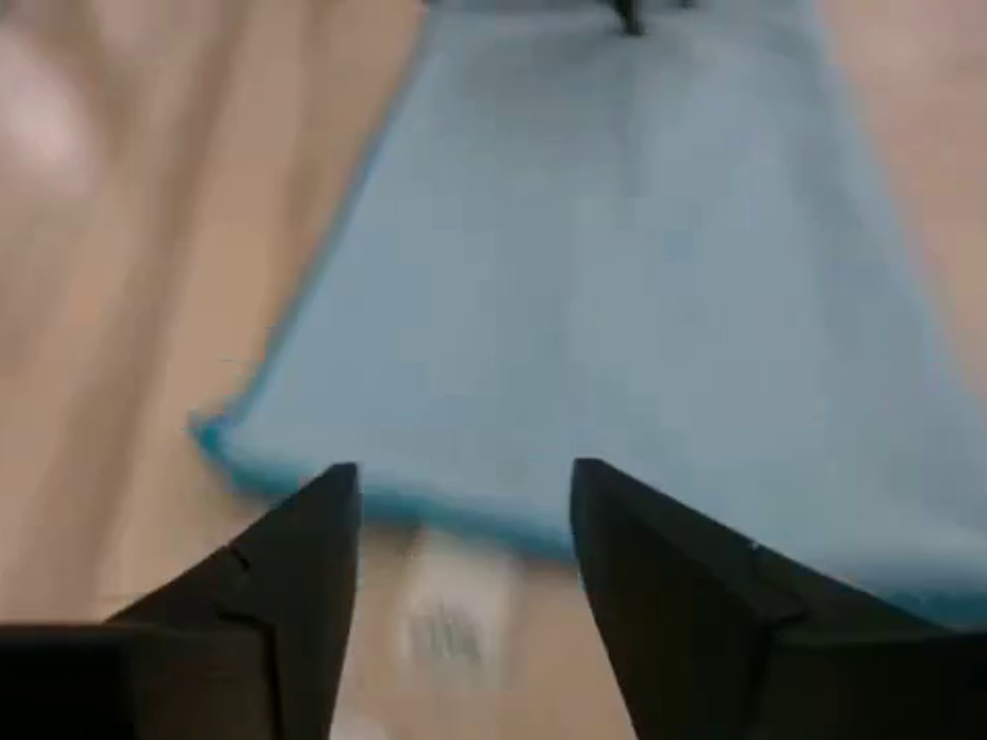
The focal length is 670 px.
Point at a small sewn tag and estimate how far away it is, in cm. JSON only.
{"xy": [463, 574], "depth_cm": 16.4}
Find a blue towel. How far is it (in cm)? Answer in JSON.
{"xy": [613, 286], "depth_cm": 22.6}
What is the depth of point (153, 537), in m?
0.18
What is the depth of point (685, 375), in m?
0.20
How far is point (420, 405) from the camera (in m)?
0.20
